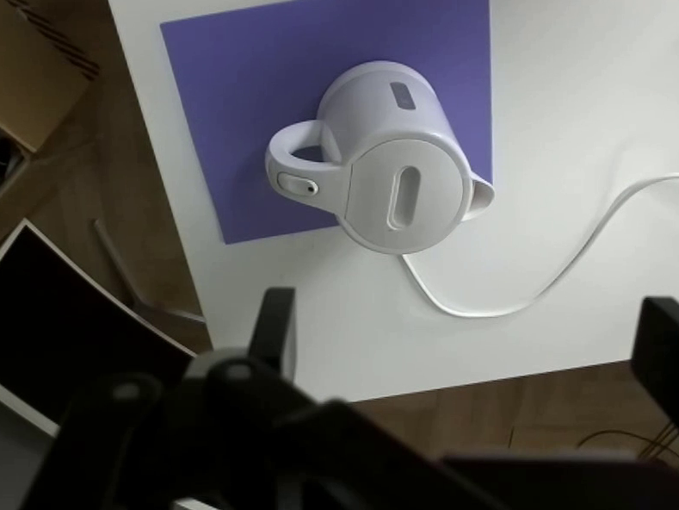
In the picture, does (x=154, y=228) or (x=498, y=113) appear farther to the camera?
(x=154, y=228)

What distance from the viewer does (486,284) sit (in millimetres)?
822

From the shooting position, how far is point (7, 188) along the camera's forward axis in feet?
3.16

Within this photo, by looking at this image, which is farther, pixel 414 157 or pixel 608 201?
pixel 608 201

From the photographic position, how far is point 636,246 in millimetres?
810

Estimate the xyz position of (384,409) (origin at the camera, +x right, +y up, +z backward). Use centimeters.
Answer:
(14.3, -49.3, -202.1)

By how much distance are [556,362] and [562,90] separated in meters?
0.41

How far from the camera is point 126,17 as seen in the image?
24.29 inches

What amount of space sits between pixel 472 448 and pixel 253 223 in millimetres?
1658

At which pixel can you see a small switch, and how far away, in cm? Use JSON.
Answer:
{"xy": [297, 183], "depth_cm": 53.4}

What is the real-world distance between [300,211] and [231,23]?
0.728 feet

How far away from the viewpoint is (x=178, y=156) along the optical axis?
0.70 meters

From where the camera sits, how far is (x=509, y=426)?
2107 mm

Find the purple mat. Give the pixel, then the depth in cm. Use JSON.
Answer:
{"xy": [243, 104], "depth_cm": 67.0}

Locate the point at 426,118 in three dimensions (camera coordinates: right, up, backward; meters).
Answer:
(0.074, 0.116, -0.534)

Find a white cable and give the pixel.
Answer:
[485,314]

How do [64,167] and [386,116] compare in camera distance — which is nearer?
[386,116]

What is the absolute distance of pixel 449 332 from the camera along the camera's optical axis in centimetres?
86.2

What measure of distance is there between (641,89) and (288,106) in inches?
15.45

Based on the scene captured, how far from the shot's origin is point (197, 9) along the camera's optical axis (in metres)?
0.62

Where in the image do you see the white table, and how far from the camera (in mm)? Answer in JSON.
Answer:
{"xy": [595, 86], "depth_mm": 690}
